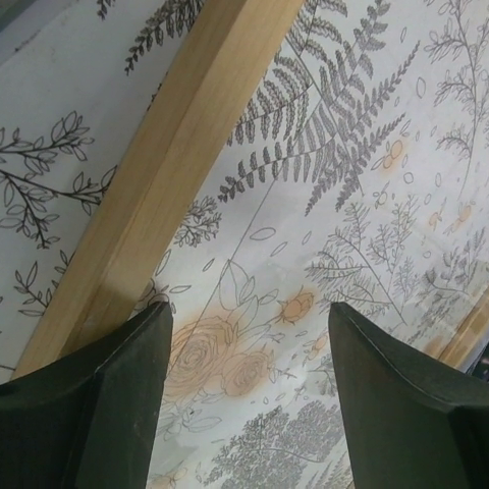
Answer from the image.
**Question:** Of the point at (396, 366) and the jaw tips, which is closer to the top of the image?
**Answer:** the jaw tips

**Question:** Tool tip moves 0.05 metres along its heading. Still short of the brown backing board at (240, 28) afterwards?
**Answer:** no

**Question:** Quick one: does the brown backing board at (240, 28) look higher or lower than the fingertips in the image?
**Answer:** higher

